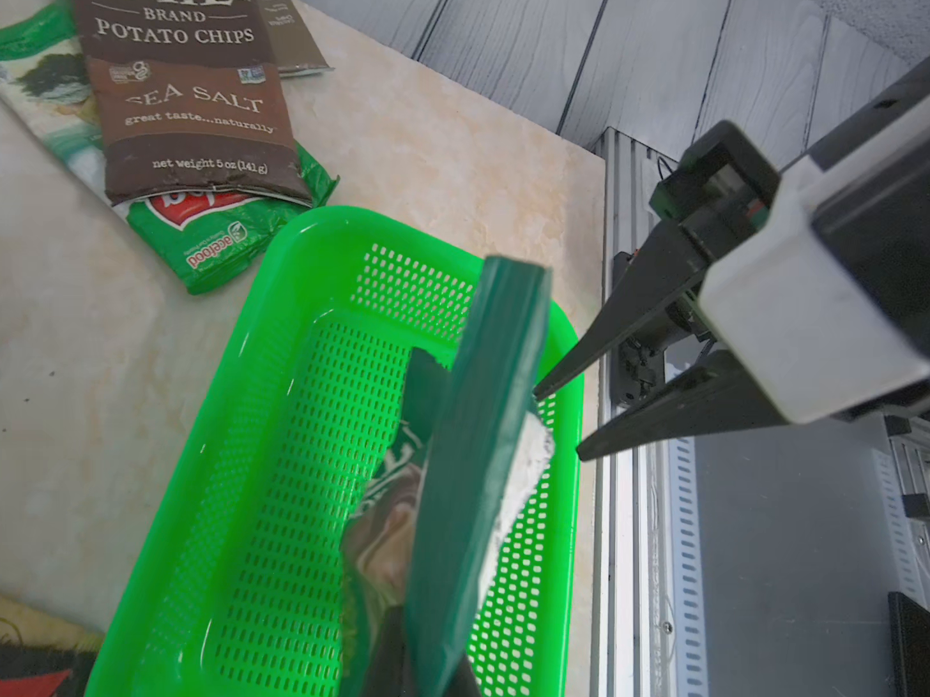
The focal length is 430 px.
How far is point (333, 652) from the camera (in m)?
0.316
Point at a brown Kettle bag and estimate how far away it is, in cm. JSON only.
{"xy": [190, 89], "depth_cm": 38.1}
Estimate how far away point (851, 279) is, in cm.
6.8
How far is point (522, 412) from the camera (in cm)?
6.8
